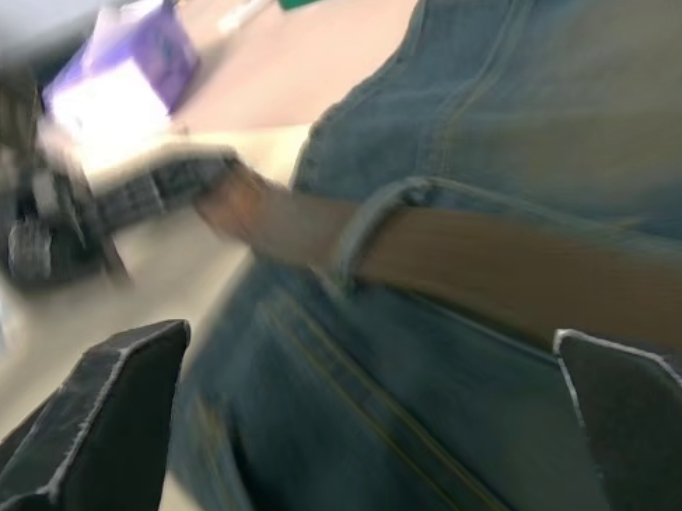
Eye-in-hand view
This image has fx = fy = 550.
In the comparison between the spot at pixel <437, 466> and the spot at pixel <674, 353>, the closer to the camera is the spot at pixel <674, 353>.
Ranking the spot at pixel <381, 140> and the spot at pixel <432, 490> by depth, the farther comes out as the spot at pixel <381, 140>.
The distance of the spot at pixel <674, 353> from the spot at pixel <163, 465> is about 7.7 cm.
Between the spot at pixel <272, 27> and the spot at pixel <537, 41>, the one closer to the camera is the spot at pixel <537, 41>.
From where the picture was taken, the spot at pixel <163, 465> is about 8.3 cm away.
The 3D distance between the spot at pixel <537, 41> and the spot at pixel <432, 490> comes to 21.8 cm.
